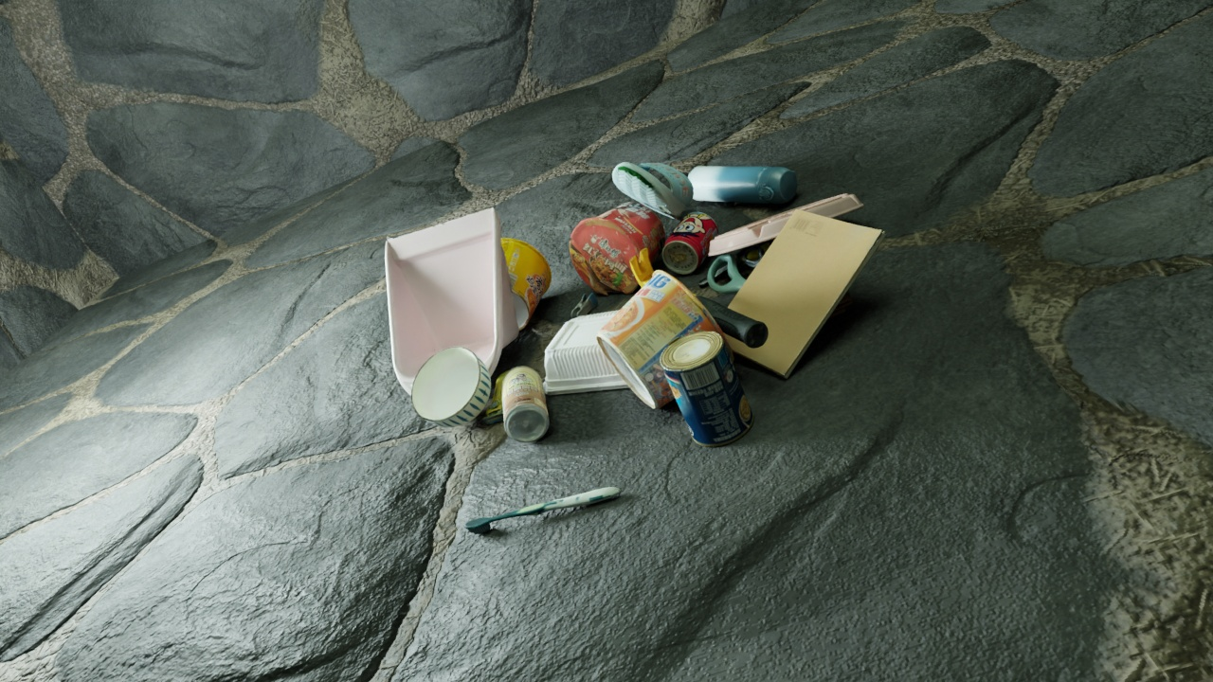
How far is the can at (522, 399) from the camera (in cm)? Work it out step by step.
Edges: (521, 366), (528, 442)
True size ~ 10.3 cm
Size in pixels = sqrt((528 - 521)**2 + (442 - 366)**2) = 76 px
Focal length ~ 870 px
Depth = focal length * true size / size in pixels = 870 * 10.3 / 76 = 117.9 cm
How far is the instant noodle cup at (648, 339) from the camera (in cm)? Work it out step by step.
Edges: (698, 299), (622, 378)
True size ~ 13.5 cm
Size in pixels = sqrt((698 - 622)**2 + (378 - 299)**2) = 110 px
Depth = focal length * true size / size in pixels = 870 * 13.5 / 110 = 106.8 cm
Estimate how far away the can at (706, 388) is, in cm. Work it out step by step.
Edges: (687, 334), (729, 443)
True size ~ 13.1 cm
Size in pixels = sqrt((729 - 687)**2 + (443 - 334)**2) = 117 px
Depth = focal length * true size / size in pixels = 870 * 13.1 / 117 = 97.4 cm
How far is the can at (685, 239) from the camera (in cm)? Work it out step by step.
Edges: (705, 213), (671, 272)
True size ~ 10.8 cm
Size in pixels = sqrt((705 - 671)**2 + (272 - 213)**2) = 68 px
Depth = focal length * true size / size in pixels = 870 * 10.8 / 68 = 138.2 cm
